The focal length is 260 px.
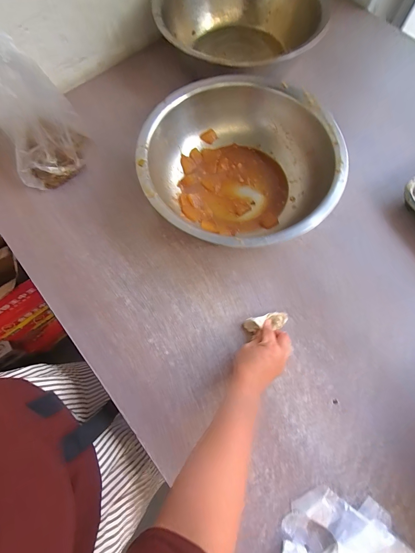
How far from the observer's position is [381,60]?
0.674m

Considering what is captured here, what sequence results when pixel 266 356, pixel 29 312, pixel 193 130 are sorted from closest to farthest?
1. pixel 266 356
2. pixel 193 130
3. pixel 29 312

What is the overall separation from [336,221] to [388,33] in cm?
60.0

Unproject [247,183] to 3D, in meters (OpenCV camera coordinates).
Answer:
(0.094, -0.219, 0.611)

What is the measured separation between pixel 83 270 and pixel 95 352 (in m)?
0.178

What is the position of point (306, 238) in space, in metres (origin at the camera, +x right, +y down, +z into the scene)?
(0.212, -0.082, 0.551)

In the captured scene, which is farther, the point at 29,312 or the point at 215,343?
the point at 29,312

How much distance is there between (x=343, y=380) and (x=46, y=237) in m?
0.688

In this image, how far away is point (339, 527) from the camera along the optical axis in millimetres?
401

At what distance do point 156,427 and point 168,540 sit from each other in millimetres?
204

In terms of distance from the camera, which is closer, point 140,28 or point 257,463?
point 257,463

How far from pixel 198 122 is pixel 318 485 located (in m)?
0.749

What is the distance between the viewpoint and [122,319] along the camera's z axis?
51.4cm

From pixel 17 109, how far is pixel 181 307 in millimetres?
495

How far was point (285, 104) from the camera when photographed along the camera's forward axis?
55.9cm

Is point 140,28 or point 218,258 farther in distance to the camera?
point 140,28

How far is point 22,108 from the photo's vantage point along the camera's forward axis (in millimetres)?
497

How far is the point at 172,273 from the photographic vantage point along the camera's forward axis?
0.544 m

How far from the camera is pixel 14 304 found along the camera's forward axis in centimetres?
84.2

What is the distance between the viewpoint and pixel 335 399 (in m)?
0.469

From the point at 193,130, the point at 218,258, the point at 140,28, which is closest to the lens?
the point at 218,258

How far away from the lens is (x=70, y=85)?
0.721m

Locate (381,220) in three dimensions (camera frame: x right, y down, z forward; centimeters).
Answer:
(39.0, -12.5, 58.2)
